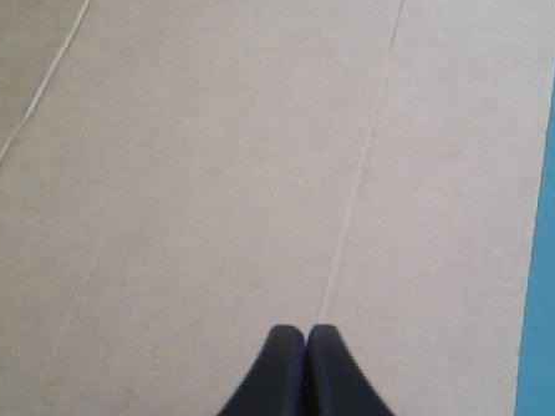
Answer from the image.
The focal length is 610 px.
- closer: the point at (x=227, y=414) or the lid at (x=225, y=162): point at (x=227, y=414)
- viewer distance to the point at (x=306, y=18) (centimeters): 38
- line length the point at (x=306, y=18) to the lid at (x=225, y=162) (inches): 4
